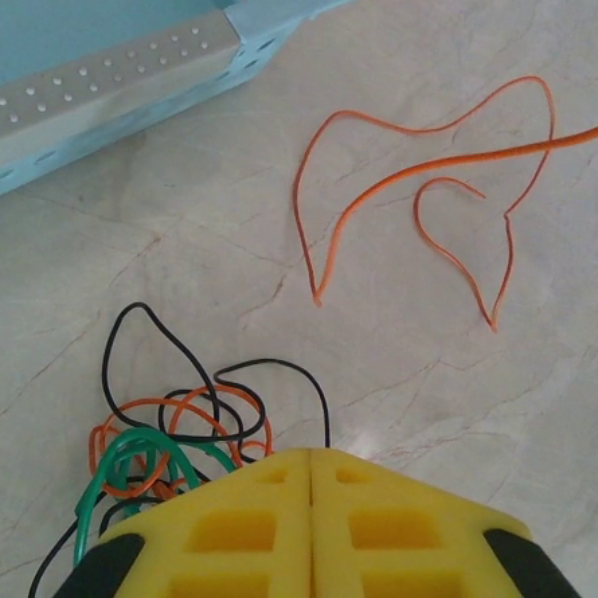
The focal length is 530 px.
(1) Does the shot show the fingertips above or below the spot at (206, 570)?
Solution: above
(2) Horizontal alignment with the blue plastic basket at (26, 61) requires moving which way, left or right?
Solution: left
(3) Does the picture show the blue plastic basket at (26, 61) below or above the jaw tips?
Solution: above
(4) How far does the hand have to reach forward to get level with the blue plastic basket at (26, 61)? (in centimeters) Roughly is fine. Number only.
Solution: 14
